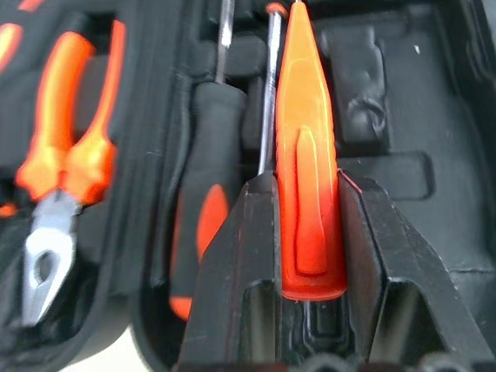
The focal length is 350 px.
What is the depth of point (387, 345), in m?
0.064
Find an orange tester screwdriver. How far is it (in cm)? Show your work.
Location: (304, 127)
Edges: (276, 152), (335, 149)
Apparent size = √((335 - 276)² + (152 - 149)²) = 59 px
Actual size ≈ 1.6 cm
Depth = focal length · actual size / apparent size = 350 · 1.6 / 59 = 9.5 cm
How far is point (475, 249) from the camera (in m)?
0.115
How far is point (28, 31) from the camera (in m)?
0.168
